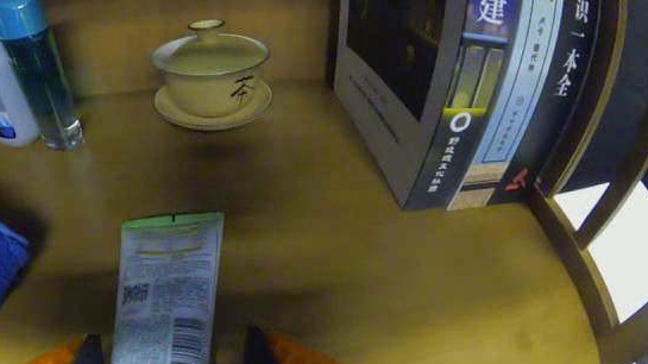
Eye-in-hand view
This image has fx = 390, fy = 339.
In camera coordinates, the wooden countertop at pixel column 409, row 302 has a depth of 19 cm.
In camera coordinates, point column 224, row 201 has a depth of 23 cm.
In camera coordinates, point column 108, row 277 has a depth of 17 cm.
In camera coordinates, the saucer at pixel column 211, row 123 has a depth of 27 cm.
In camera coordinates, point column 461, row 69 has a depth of 17 cm.
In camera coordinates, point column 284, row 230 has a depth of 22 cm.
